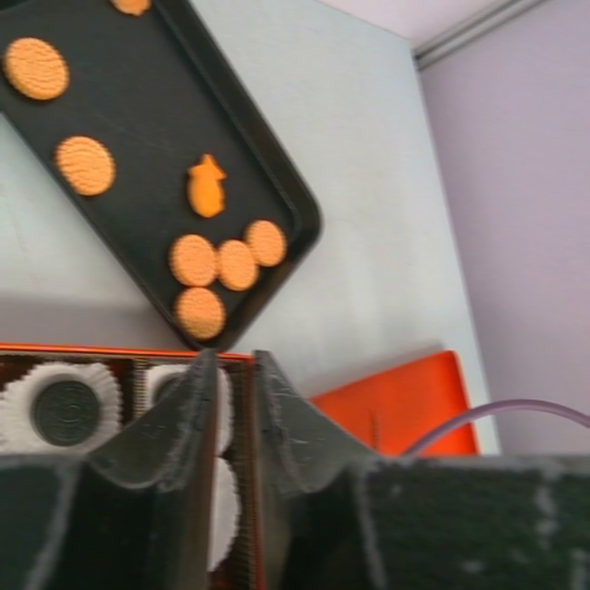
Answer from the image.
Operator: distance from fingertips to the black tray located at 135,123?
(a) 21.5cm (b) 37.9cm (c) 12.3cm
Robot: b
